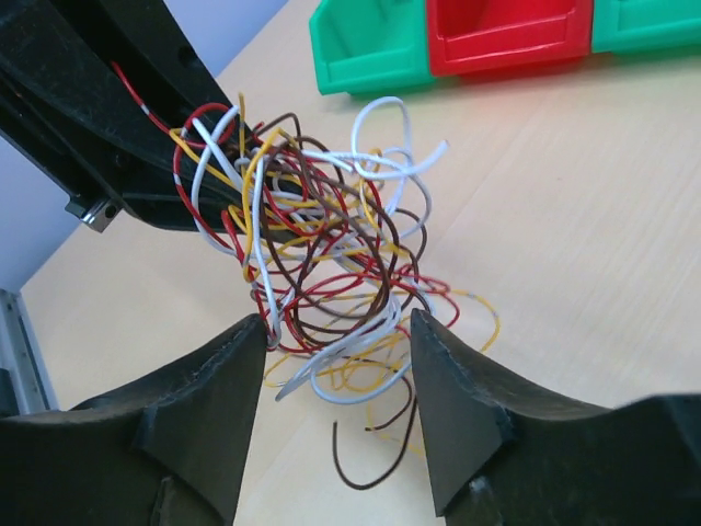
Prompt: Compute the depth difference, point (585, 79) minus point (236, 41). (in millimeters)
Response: -383

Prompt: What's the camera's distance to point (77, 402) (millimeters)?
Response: 398

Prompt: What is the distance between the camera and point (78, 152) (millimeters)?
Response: 152

